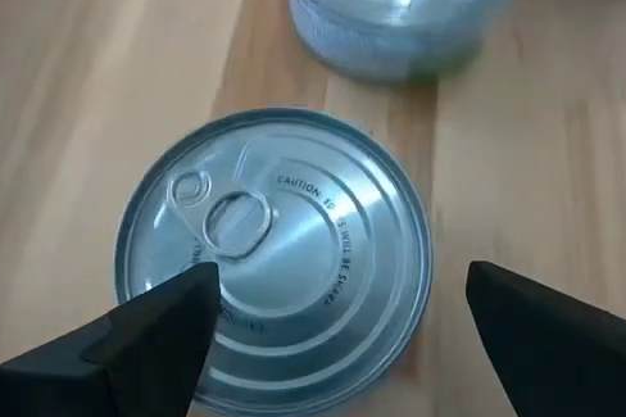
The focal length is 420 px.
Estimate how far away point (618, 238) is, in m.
0.142
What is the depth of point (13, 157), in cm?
15.9
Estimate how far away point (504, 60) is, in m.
0.166
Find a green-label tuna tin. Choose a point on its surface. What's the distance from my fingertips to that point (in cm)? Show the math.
Where the fingertips would meet: at (349, 282), depth ≈ 11.0 cm
Green-label tuna tin: at (277, 198), depth ≈ 11.7 cm
Forward = object depth - fingertip depth = 11.7 - 11.0 = 0.7 cm
Right of the fingertips ≈ -1.9 cm
Down from the fingertips ≈ -2.2 cm
Total distance = √(forward² + right² + down²) = √(0.7² + (-1.9)² + (-2.2)²) = 3.0 cm
